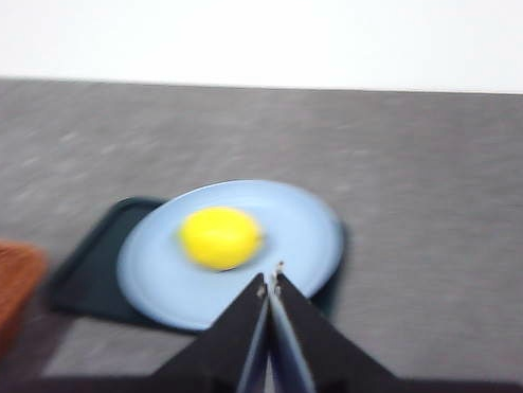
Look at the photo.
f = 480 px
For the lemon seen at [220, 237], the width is 7.3 cm.
